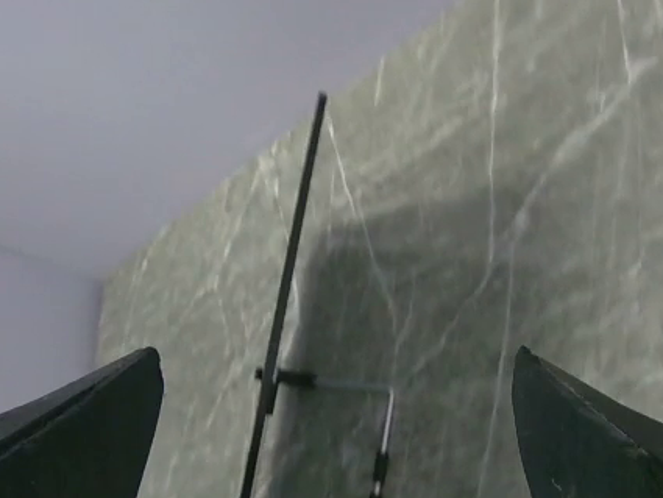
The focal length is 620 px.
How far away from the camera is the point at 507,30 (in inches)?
22.43

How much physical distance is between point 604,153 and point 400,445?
28.0cm

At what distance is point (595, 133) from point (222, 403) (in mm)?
478

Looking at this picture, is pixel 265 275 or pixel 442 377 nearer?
pixel 442 377

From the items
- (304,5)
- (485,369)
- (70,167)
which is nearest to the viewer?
(485,369)

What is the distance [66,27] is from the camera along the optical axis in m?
0.65

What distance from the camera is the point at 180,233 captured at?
35.44 inches

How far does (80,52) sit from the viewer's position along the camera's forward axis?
0.67m

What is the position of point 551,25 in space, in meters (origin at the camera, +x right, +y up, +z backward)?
(0.191, 0.192, -0.534)

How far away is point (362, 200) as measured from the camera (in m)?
0.64

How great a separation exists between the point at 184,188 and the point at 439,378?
52.0 cm

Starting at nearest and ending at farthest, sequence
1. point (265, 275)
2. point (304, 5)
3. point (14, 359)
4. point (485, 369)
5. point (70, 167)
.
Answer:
point (485, 369)
point (304, 5)
point (265, 275)
point (70, 167)
point (14, 359)

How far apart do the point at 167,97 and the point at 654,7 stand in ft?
1.68

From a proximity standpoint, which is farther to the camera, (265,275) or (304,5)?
(265,275)

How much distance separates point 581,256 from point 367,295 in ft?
0.69

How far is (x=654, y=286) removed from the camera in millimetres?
395

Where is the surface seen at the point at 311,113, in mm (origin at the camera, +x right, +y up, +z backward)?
(-24, 163, -756)

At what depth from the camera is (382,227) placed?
0.60 meters

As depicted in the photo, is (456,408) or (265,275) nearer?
(456,408)

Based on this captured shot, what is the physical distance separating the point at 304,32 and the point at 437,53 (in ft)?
0.47

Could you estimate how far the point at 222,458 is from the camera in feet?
2.17

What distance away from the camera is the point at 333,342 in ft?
1.96

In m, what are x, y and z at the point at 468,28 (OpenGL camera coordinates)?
(0.135, 0.214, -0.608)
